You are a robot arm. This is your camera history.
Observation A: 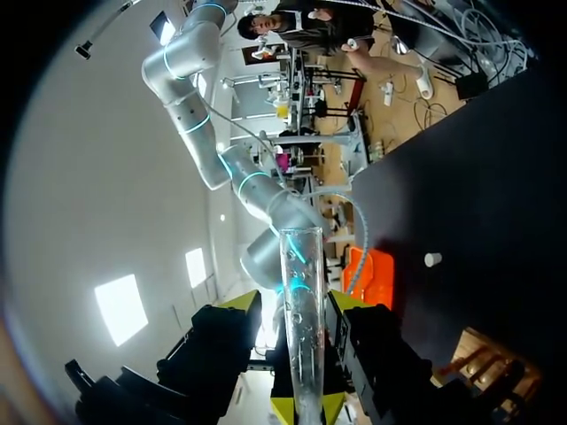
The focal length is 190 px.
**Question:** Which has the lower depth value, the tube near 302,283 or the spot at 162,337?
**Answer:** The tube near 302,283.

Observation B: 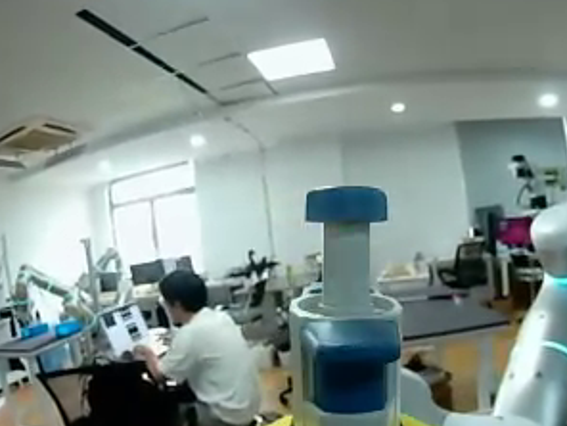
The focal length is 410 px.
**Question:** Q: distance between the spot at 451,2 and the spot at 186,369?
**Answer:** About 262.3 centimeters.

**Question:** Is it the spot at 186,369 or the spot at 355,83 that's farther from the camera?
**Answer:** The spot at 355,83.

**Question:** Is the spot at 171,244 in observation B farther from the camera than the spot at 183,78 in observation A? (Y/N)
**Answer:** Y.

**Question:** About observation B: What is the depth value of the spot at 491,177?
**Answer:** About 493.3 centimeters.

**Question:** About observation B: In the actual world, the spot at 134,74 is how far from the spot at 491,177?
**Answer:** About 444.7 centimeters.

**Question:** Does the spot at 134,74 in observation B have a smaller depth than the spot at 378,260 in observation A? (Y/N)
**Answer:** N.

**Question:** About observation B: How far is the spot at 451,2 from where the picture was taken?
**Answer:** About 224.5 centimeters.

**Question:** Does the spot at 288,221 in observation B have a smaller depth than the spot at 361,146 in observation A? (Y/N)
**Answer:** N.

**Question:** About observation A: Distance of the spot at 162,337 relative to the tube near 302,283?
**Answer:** About 257.0 centimeters.

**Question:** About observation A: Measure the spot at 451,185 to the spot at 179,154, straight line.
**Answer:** About 329.0 centimeters.

